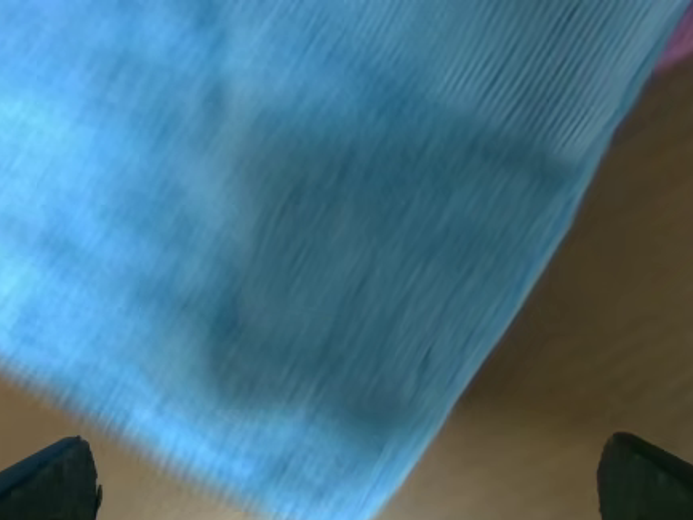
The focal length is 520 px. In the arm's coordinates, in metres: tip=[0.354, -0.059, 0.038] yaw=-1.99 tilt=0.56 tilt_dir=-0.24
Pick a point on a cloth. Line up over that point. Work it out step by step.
Cloth: pixel (236, 199)
Where the gripper would land: (355, 440)
Gap right in the image ≈ -0.031 m
Gap up in the image ≈ 0.062 m
Image right, in the arm's axes = (cos(yaw), sin(yaw)) = (cos(-1.99), sin(-1.99)) = (-0.407, -0.913)
Image up, in the arm's axes = (-sin(yaw), cos(yaw)) = (0.913, -0.407)
Move = gap right · image right + gap up · image up = -0.031 · (-0.407, -0.913) + 0.062 · (0.913, -0.407) = (0.069, 0.003) m
New position = tip + move = (0.354, -0.059) + (0.069, 0.003) = (0.423, -0.056) m
Length of the move = √(0.069² + 0.003²) = 0.069 m
Lined up before the move (within 0.02 m)? 0.069 ≥ 0.02, so no
